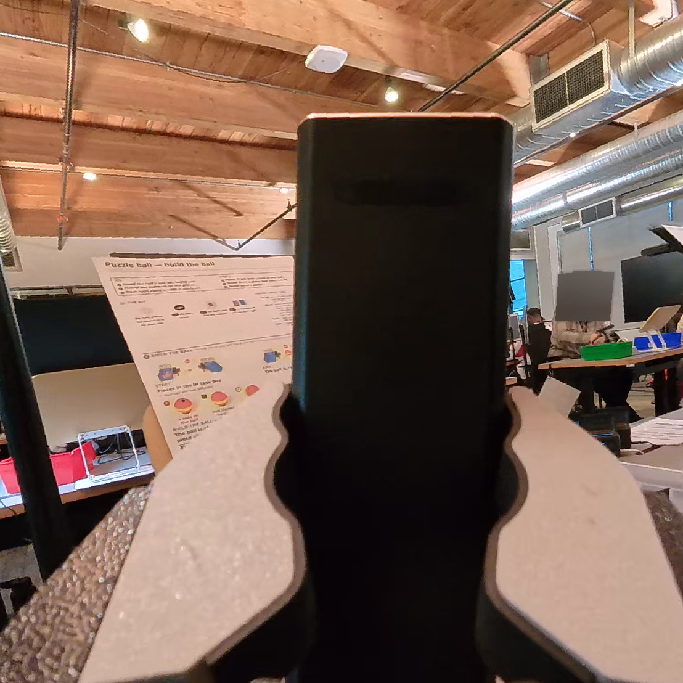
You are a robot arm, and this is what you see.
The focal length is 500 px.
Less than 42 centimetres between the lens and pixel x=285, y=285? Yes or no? No
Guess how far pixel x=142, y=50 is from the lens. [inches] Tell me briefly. Pixel x=142, y=50 is at a depth of 174.8 inches.
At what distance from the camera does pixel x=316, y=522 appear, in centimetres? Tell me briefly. The camera sees pixel x=316, y=522 at a depth of 11.1 centimetres.
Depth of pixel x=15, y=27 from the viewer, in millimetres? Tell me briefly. From the lens, pixel x=15, y=27 is about 4097 millimetres away.
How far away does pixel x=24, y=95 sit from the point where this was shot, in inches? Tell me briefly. Measured from the camera, pixel x=24, y=95 is 163.6 inches away.
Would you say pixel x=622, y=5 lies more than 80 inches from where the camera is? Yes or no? Yes
